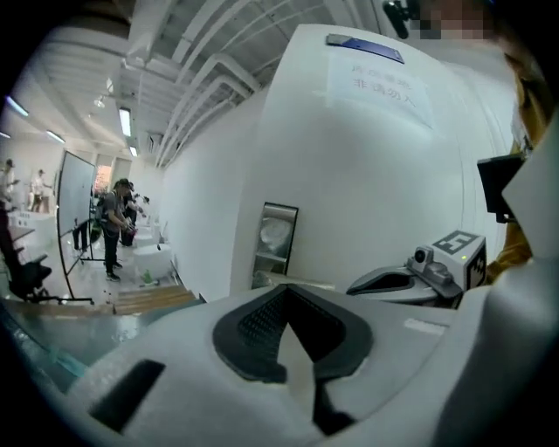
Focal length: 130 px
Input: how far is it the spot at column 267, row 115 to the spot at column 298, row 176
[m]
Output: Roughly 0.177 m
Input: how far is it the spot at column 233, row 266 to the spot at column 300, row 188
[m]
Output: Roughly 0.225 m
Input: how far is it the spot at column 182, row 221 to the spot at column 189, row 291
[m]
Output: Roughly 1.022 m
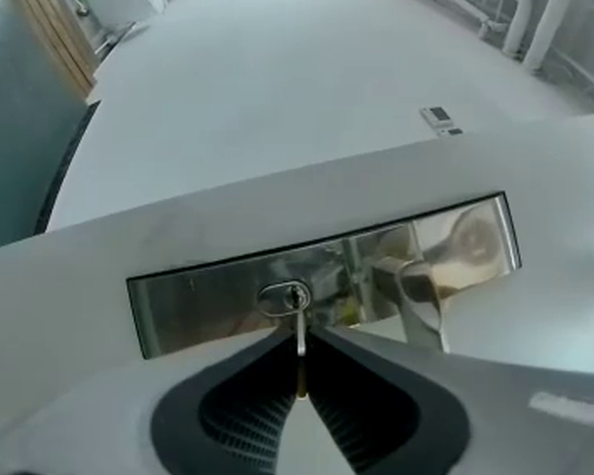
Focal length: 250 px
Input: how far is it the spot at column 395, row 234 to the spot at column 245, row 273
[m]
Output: Roughly 0.110 m
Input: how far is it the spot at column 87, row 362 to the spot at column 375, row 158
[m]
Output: Roughly 0.294 m
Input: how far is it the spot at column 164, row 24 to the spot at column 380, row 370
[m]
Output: Roughly 2.449 m
